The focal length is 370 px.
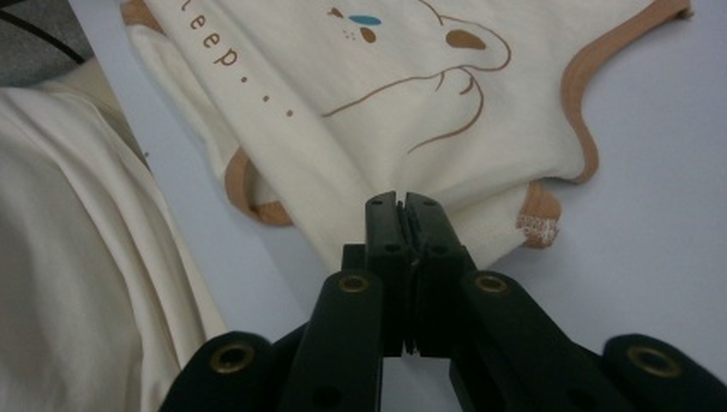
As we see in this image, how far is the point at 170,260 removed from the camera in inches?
7.01

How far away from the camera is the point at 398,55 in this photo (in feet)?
0.59

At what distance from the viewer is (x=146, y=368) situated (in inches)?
6.22

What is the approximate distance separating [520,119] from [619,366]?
12.2 cm

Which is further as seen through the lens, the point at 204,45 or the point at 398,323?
the point at 204,45

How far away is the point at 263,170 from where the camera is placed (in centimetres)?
13.5

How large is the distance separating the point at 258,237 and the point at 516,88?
0.432 ft

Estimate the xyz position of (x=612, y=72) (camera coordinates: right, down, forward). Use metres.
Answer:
(0.119, -0.063, 0.176)

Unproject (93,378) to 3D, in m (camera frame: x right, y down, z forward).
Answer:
(-0.108, 0.069, 0.148)

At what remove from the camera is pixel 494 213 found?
0.406 feet

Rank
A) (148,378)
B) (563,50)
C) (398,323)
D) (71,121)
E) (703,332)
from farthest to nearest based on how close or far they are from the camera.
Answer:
1. (71,121)
2. (563,50)
3. (148,378)
4. (703,332)
5. (398,323)

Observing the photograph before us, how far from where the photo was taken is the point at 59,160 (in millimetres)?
194

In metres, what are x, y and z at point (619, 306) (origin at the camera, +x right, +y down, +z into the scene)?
(0.088, 0.034, 0.126)

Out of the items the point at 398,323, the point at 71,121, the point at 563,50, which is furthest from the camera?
the point at 71,121

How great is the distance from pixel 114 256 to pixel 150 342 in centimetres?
4.6

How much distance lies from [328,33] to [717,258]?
186mm

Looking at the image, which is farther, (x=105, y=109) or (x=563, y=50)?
(x=105, y=109)

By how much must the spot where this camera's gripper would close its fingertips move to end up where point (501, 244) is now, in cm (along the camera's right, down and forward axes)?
(3.4, 0.5, 0.2)

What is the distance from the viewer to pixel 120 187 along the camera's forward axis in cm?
19.1

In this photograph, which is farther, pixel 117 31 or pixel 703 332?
pixel 117 31

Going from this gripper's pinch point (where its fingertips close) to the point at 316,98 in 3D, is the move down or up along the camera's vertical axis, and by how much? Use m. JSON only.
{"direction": "up", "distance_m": 0.054}

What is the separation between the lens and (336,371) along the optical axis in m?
0.05

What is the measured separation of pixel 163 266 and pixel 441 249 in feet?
0.49

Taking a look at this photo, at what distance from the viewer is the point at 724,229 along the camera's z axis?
138 millimetres

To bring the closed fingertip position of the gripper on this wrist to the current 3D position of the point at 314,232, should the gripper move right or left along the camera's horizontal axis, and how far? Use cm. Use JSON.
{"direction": "left", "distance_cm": 2.4}

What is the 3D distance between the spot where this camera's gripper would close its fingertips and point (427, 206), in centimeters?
1.9
